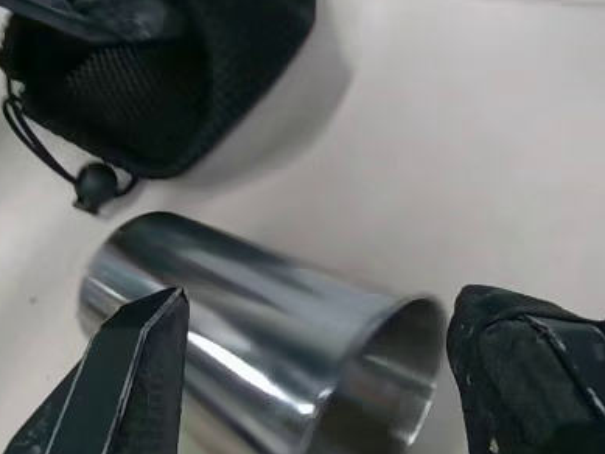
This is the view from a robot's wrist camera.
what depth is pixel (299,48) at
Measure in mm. Roughly 245 mm from the viewpoint.
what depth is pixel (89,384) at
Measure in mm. Roughly 67 mm from the viewpoint.
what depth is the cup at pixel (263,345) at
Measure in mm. Roughly 122 mm from the viewpoint.
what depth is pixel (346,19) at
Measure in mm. Roughly 271 mm from the viewpoint.
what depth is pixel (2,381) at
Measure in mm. Roughly 191 mm from the viewpoint.
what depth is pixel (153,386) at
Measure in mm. Roughly 75 mm from the viewpoint.
